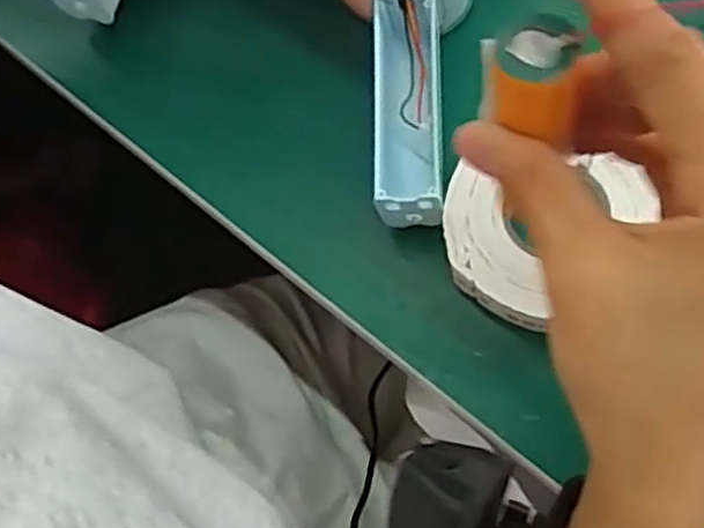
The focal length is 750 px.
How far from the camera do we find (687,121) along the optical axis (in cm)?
15.3

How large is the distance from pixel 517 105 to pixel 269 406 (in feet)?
0.985

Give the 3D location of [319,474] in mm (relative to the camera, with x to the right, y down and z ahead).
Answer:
(-13, 112, 407)

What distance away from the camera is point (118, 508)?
0.245 meters

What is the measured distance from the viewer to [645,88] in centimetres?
15.7

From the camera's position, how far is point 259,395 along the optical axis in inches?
17.63

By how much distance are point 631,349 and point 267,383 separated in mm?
317

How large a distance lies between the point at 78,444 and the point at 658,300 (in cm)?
18.0

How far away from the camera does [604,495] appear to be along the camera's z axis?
0.177 metres

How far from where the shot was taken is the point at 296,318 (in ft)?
1.689

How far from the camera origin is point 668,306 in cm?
15.6

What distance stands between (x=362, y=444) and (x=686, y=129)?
344 millimetres

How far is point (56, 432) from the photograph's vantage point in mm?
248

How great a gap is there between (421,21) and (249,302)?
251 millimetres

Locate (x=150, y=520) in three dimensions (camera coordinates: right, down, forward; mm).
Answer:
(-58, 79, 246)

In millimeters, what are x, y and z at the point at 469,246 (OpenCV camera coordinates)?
(49, -7, 298)

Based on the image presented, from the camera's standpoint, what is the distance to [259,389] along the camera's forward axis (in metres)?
0.451

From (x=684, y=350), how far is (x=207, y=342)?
36.1cm
